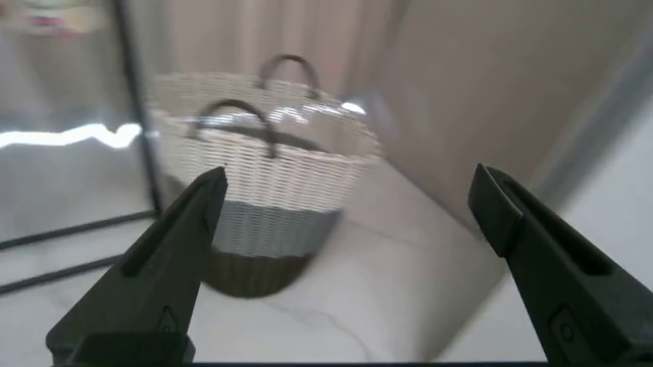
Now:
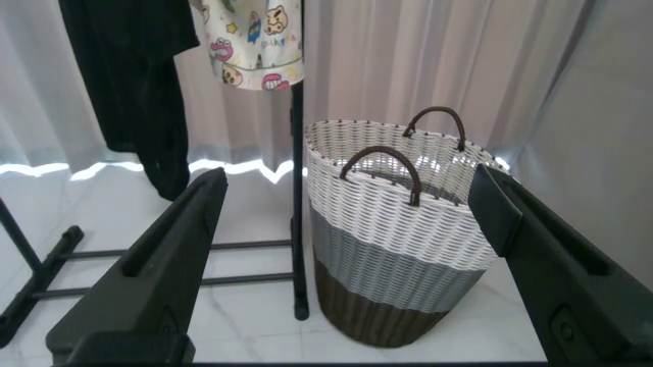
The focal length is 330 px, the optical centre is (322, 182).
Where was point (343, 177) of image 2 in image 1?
[195, 136]
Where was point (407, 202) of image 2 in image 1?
[265, 155]
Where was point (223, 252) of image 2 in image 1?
[64, 239]
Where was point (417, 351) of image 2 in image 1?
[298, 294]
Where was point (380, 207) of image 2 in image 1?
[239, 163]
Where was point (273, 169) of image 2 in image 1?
[115, 134]
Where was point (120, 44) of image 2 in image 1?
out of view
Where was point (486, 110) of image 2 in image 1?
[335, 58]
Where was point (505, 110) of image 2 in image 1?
[352, 58]
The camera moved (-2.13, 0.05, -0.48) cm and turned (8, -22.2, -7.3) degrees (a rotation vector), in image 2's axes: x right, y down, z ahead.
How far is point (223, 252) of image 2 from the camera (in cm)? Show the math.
Same point in image 1: (64, 239)
Lens distortion: small
Without the rotation = (64, 239) rotated by (-8, 22.2, 7.3) degrees = (218, 252)
Shift in x = 218 - 223 = -5 px, too small to triangulate
Estimated depth ≈ 105.7 cm
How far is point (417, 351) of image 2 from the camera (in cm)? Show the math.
Same point in image 1: (298, 294)
Lens distortion: small
Without the rotation = (298, 294) rotated by (-8, 22.2, 7.3) degrees = (413, 359)
Shift in y = 359 - 351 = 8 px, too small to triangulate
Estimated depth ≈ 80.2 cm
